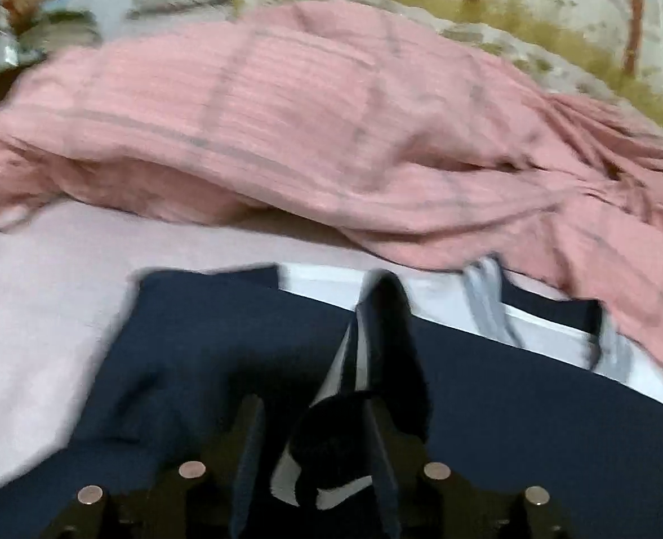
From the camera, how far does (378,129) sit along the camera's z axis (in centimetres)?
25.7

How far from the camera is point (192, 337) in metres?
0.18

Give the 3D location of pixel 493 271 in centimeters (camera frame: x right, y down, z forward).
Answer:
(13.1, -0.1, 25.9)

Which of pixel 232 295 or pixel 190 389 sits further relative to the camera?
pixel 232 295

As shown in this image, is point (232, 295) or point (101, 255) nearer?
point (232, 295)

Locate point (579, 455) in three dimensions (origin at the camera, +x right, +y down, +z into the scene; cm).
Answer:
(16.3, 11.0, 15.4)

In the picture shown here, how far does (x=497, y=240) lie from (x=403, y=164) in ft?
0.37

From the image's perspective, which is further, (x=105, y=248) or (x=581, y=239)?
(x=581, y=239)

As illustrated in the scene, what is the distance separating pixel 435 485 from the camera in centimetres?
6.6

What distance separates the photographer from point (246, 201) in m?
0.30

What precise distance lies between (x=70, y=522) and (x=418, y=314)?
23.1 cm

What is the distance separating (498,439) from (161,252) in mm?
279

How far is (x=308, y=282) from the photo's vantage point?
24.2 cm

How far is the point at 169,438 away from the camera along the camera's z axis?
0.437 ft

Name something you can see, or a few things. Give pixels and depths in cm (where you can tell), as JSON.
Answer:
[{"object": "pink bed sheet", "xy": [0, 334]}, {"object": "rumpled pink plaid quilt", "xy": [310, 126], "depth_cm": 24.0}]

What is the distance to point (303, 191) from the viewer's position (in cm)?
25.0

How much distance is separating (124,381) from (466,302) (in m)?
0.23

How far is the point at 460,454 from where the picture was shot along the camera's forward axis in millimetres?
152
